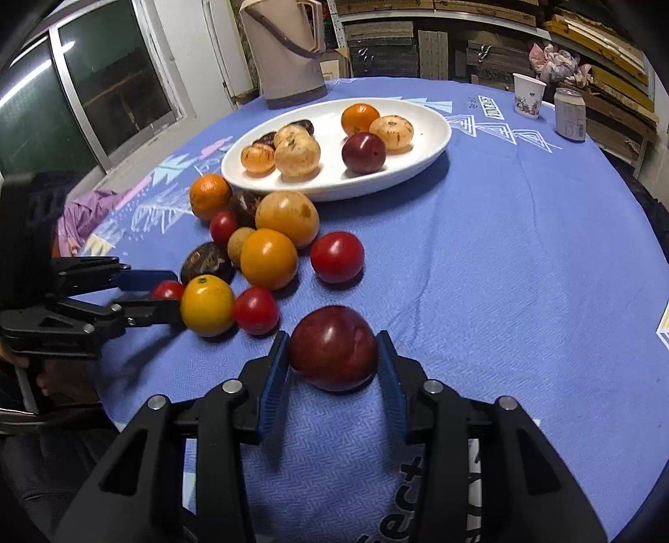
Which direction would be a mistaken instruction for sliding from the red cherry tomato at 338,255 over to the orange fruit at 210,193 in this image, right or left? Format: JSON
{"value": "right"}
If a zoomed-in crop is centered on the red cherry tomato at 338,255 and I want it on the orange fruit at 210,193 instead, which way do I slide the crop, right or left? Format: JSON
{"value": "left"}
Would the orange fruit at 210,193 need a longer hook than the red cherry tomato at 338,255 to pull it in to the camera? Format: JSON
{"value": "yes"}
